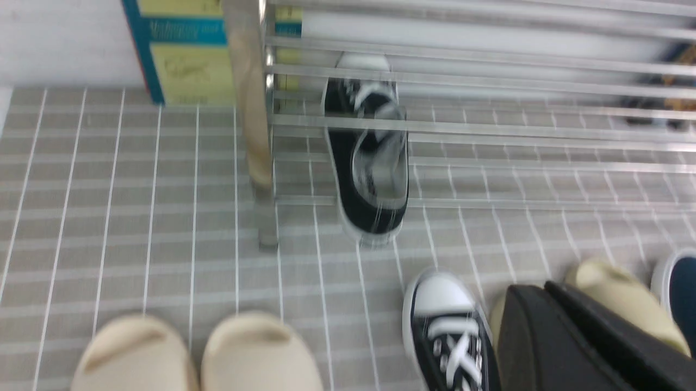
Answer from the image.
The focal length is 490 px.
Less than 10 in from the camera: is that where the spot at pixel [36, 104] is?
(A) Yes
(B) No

B

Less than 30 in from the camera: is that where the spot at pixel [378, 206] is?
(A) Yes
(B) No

A

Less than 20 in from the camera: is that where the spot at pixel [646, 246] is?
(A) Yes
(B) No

B

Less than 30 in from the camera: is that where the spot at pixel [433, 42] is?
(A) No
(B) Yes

B

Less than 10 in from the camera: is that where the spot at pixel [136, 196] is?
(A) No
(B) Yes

A

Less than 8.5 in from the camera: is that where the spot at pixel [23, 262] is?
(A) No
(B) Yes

A

